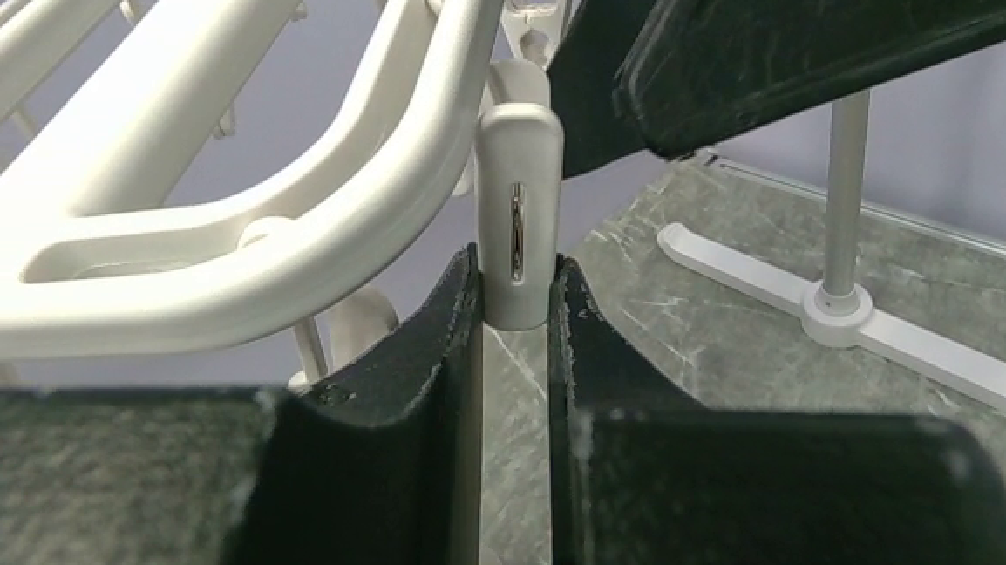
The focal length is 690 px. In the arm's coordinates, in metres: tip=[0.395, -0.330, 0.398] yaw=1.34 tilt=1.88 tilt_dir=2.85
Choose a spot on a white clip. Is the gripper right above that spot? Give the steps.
White clip: pixel (516, 194)
Where the gripper would land: (524, 270)
Gap right in the image ~ 0.007 m
Gap up in the image ~ -0.019 m (measured in the arm's xy plane; from this camera angle, the point appears above the landing spot)
Image right, in the arm's axes = (cos(yaw), sin(yaw)) = (cos(1.34), sin(1.34)) = (0.229, 0.973)
Image up, in the arm's axes = (-sin(yaw), cos(yaw)) = (-0.973, 0.229)
Move = gap right * image right + gap up * image up = 0.007 * (0.229, 0.973) + (-0.019) * (-0.973, 0.229) = (0.020, 0.002) m
Goal = tip + move = (0.395, -0.330) + (0.020, 0.002) = (0.415, -0.328) m
Distance to move = sqrt(0.020**2 + 0.002**2) = 0.02010 m
Lined up (within 0.02 m)? 0.02010 >= 0.02, so no
